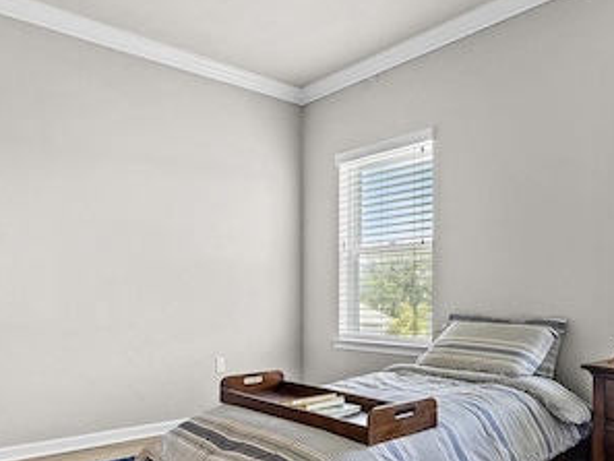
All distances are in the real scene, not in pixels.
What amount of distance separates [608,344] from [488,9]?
209 cm

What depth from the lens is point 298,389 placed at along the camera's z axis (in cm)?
256

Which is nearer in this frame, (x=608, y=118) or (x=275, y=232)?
(x=608, y=118)

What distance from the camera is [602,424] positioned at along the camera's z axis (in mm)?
2510

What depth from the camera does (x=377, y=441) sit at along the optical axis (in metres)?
1.88

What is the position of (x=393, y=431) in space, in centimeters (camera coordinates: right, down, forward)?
(30, 71, 195)

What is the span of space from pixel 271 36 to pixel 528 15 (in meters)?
1.62

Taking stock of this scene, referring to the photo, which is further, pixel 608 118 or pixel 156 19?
pixel 156 19

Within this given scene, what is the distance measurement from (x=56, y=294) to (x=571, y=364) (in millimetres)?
3091

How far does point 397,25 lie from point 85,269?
2.58m

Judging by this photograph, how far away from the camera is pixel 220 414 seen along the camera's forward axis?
7.54 feet

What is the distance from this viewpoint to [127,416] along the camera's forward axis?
3.75 meters

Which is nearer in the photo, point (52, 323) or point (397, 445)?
point (397, 445)

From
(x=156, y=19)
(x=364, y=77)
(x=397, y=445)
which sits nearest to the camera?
(x=397, y=445)

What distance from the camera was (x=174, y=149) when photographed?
4198 millimetres

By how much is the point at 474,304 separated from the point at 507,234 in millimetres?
487

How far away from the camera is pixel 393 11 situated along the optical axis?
12.2 feet

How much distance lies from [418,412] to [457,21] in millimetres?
2695

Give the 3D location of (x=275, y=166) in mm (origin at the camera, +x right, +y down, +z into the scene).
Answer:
(-265, -510, 4835)

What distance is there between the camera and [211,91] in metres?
4.46

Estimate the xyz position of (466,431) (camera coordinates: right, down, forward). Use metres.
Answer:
(0.63, 0.80, 2.19)

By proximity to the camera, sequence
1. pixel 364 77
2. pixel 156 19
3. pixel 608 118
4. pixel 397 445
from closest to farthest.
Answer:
pixel 397 445
pixel 608 118
pixel 156 19
pixel 364 77

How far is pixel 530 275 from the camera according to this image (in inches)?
132
